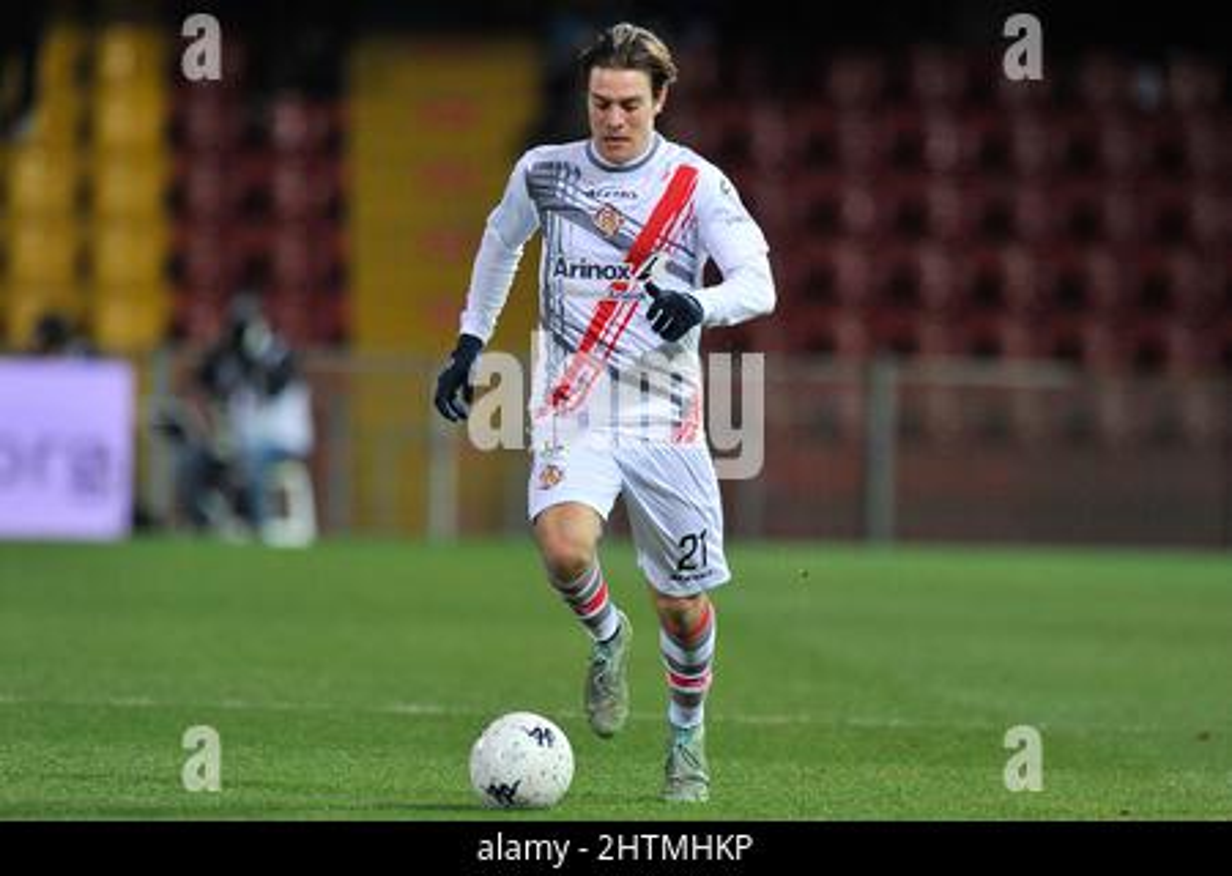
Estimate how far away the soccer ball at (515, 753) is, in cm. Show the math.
Edges: (468, 760), (575, 760)
Actual span: about 29.5 cm
Span in pixels = 575 - 468 = 107 px
Focal length: about 2780 px
Depth = focal length * actual span / span in pixels = 2780 * 29.5 / 107 = 766.4 cm
